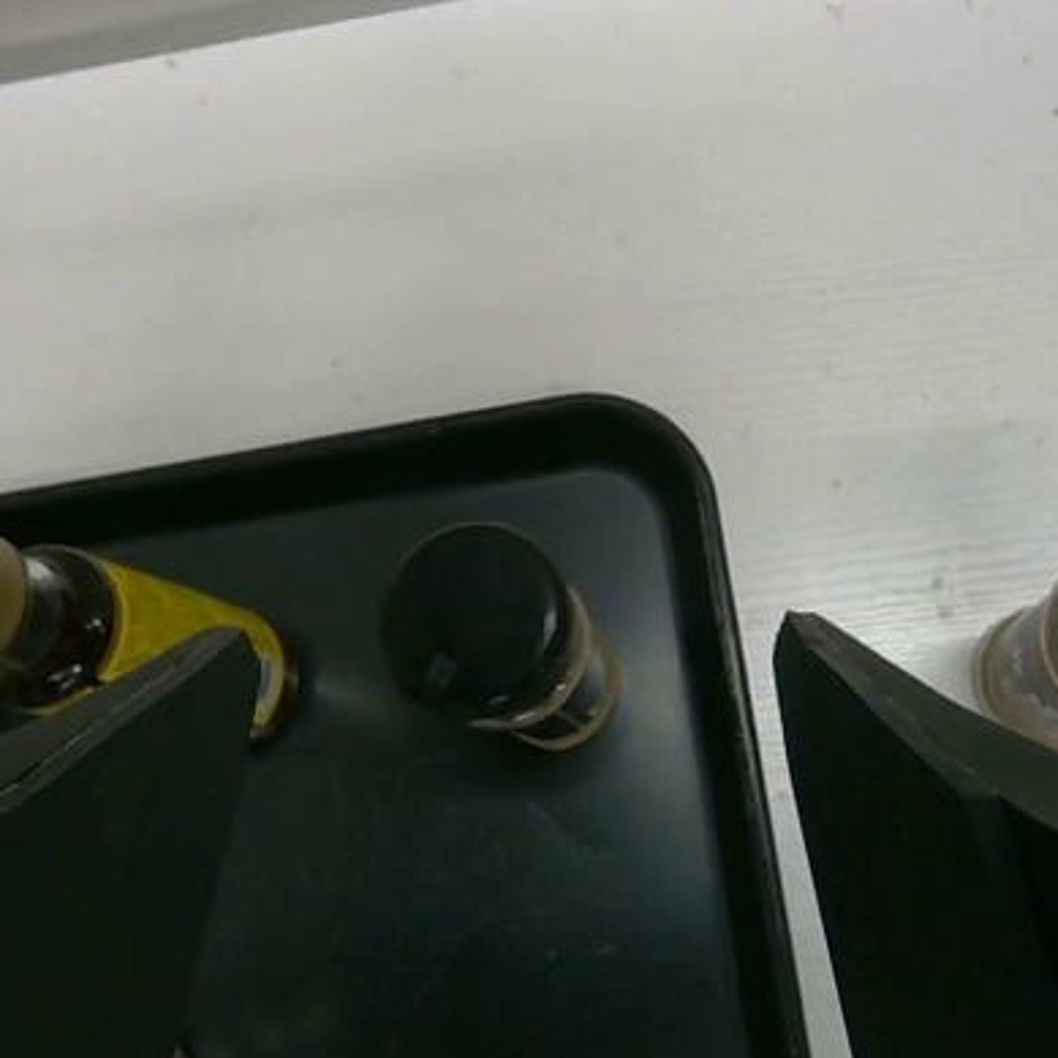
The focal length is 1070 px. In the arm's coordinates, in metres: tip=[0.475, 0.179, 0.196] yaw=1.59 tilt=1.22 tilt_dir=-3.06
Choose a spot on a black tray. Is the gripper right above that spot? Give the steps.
Black tray: at (480, 939)
Where the gripper would land: (634, 770)
Offset right in the image: about -0.046 m
Offset up in the image: about -0.046 m
Image right, in the arm's axes = (cos(yaw), sin(yaw)) = (cos(1.59), sin(1.59)) = (-0.019, 1.000)
Image up, in the arm's axes = (-sin(yaw), cos(yaw)) = (-1.000, -0.019)
Move = offset right * image right + offset up * image up = -0.046 * (-0.019, 1.000) + (-0.046) * (-1.000, -0.019) = (0.047, -0.045) m
New position = tip + move = (0.475, 0.179) + (0.047, -0.045) = (0.522, 0.134) m
Distance to move = sqrt(0.047^2 + (-0.045)^2) = 0.065 m
Lined up (within 0.02 m)? 0.065 >= 0.02, so no
